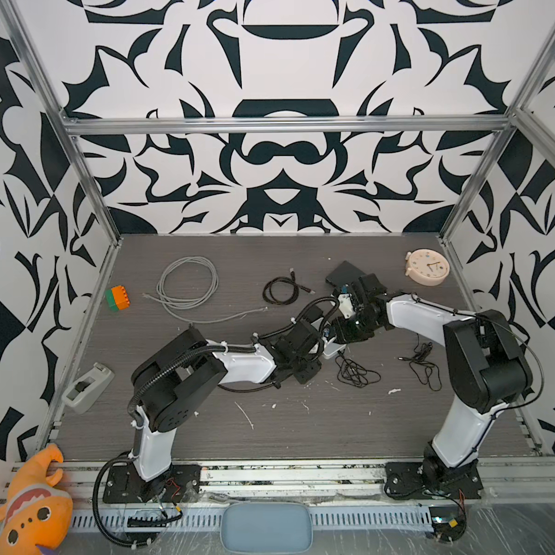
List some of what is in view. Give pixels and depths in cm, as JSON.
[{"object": "grey coiled ethernet cable", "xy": [172, 304], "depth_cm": 104.9}, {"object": "orange green toy block", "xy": [117, 297], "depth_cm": 105.5}]
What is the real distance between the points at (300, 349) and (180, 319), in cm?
43.0
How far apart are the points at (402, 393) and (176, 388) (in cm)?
63.5
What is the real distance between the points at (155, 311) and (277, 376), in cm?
50.5
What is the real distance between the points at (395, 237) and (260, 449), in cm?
85.1
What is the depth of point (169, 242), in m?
1.27
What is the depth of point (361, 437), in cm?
81.9
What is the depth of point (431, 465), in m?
0.67
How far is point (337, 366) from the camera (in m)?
0.93
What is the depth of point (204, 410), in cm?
85.9
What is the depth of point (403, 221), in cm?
126.1
